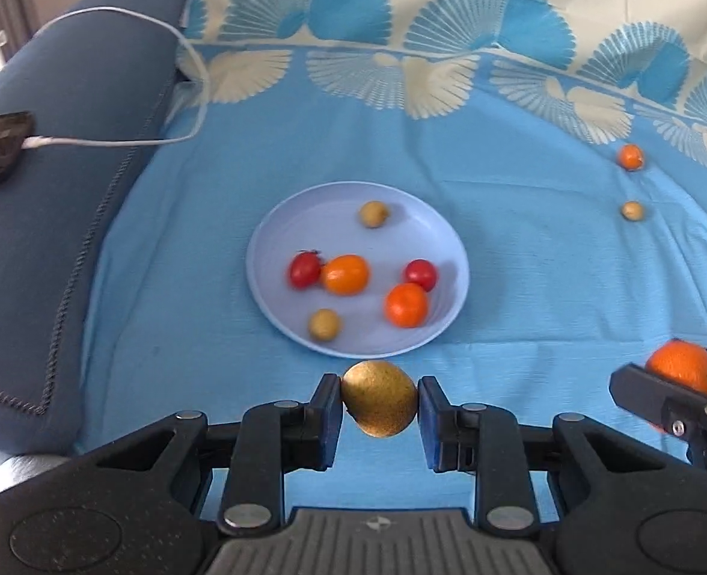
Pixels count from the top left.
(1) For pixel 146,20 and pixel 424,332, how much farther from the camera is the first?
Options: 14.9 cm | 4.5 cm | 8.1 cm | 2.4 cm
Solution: 8.1 cm
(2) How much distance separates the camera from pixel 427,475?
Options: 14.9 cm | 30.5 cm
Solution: 30.5 cm
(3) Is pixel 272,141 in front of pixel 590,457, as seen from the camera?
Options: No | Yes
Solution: No
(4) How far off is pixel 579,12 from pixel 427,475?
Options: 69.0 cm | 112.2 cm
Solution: 69.0 cm
